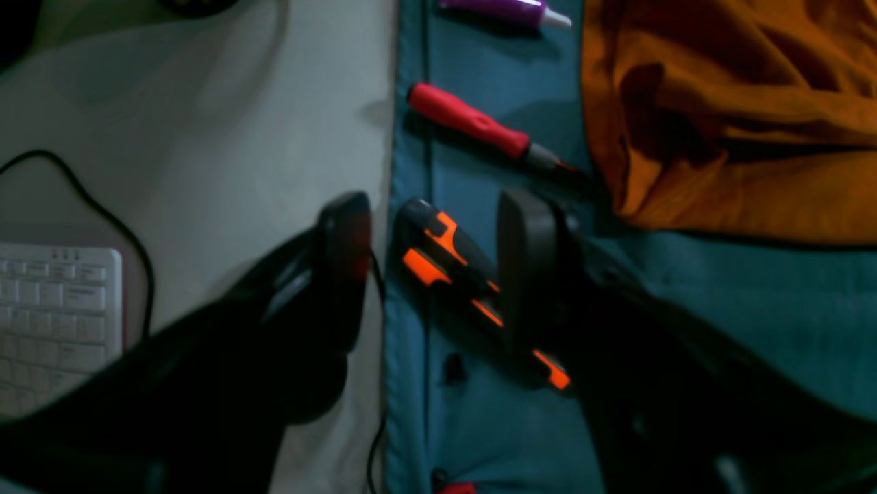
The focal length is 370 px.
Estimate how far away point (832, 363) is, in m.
0.23
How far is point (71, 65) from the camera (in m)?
0.26
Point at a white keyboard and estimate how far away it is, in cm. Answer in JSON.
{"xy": [62, 342], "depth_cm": 23.0}
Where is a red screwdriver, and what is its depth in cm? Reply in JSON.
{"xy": [434, 101], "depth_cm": 23.1}
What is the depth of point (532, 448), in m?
0.23
